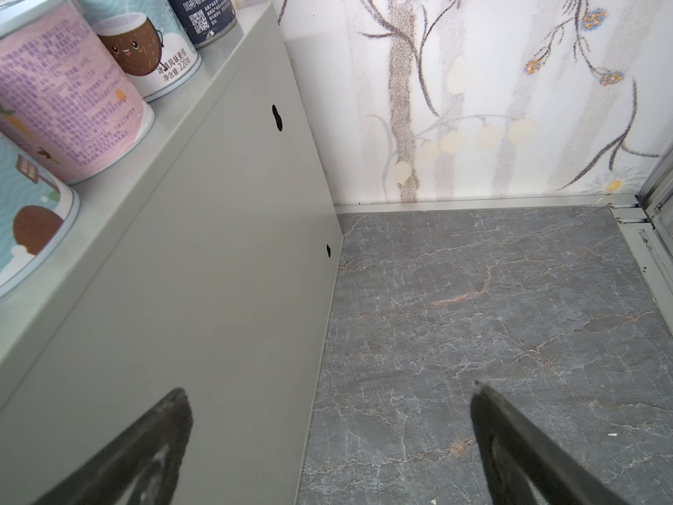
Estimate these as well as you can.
fingertip-to-lid at (6, 18) distance (millimeters):
188
sideways alignment to the tall dark can (millimeters):
left: 97
Wrist camera up/down from the tool axis toward the tall dark can:
up
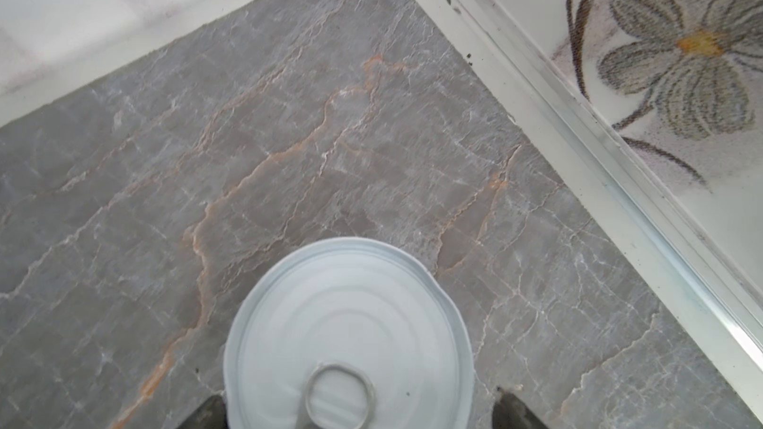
fingertip-to-lid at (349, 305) distance (millimeters):
30
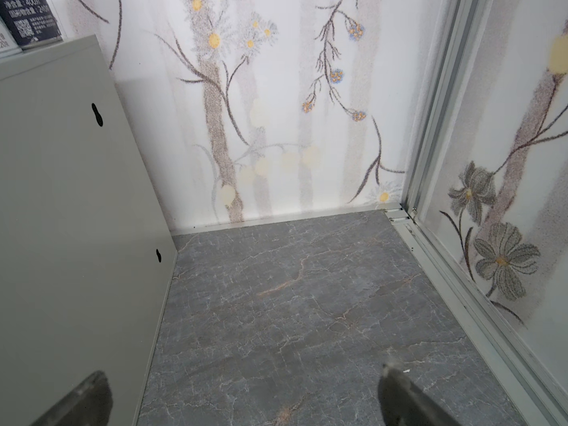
fingertip-to-tall dark can at (29, 19) distance (millimeters):
369
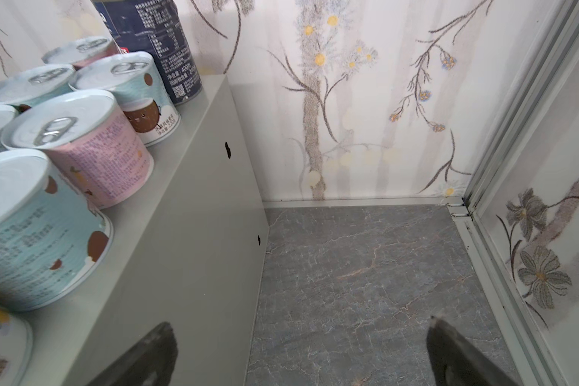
fingertip-to-tall dark can at (137, 8) distance (millimeters):
301
